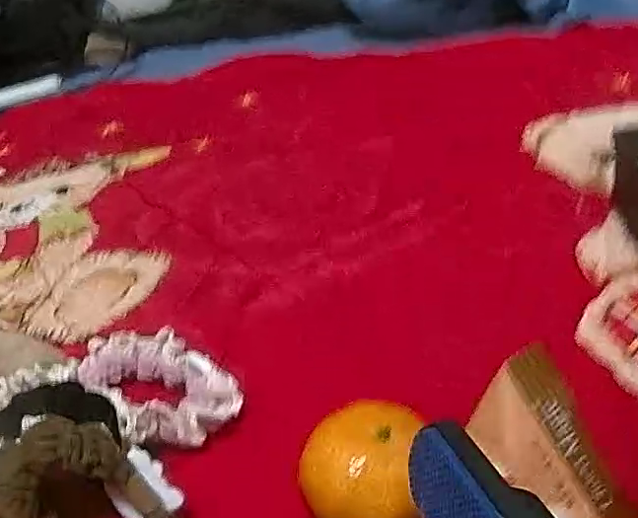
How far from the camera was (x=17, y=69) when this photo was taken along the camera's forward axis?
841mm

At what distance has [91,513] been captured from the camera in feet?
0.566

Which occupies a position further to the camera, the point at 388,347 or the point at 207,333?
the point at 207,333

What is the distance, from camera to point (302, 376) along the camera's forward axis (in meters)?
0.224

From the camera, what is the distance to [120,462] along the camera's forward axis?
156 mm

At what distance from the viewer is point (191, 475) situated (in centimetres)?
18.7

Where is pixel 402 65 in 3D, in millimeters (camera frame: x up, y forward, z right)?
(170, 527, 81)

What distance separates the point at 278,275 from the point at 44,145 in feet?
1.188

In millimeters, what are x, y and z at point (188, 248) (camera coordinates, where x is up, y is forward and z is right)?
(6, 327, -71)

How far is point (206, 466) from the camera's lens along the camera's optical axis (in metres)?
0.190

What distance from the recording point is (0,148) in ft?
1.821

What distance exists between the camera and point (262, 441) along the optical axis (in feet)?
0.648

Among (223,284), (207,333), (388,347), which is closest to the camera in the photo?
(388,347)

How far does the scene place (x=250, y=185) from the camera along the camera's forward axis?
1.252 ft

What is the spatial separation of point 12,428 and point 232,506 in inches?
2.77

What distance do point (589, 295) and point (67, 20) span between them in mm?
912

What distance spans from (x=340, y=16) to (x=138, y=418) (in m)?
0.775

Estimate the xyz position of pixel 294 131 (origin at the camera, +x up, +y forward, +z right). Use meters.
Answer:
(0.096, 0.458, -0.017)

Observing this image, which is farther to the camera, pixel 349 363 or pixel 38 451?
pixel 349 363

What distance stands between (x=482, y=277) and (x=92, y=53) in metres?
0.834

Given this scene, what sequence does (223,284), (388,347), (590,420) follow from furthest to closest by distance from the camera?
(223,284)
(388,347)
(590,420)

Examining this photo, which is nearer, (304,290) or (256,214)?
(304,290)

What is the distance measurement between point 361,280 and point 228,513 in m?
0.131
